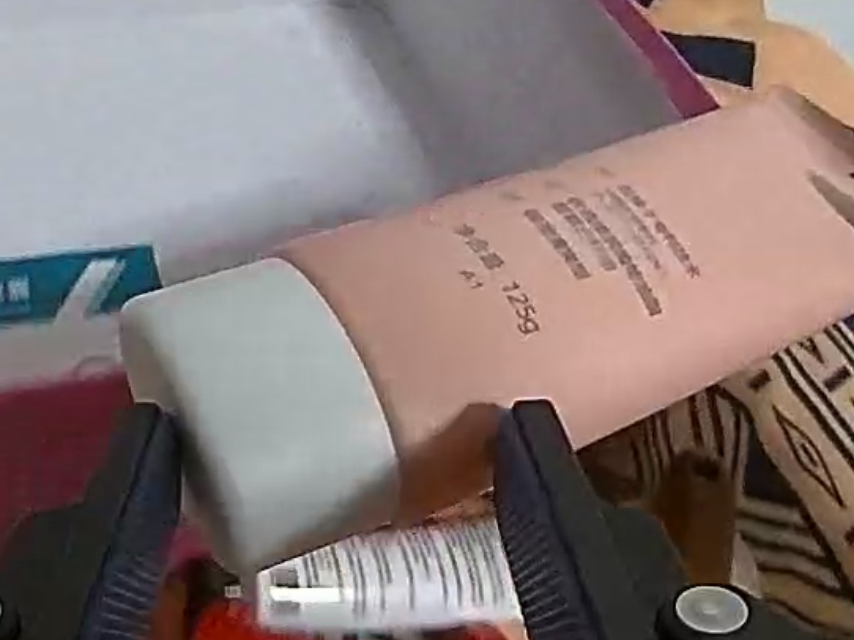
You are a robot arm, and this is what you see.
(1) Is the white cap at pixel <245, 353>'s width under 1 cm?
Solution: No.
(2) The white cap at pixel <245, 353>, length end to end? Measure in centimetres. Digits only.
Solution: 3.7
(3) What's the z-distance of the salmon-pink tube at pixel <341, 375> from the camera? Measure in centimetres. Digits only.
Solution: 11.9
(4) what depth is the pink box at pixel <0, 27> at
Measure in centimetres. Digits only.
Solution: 37.5
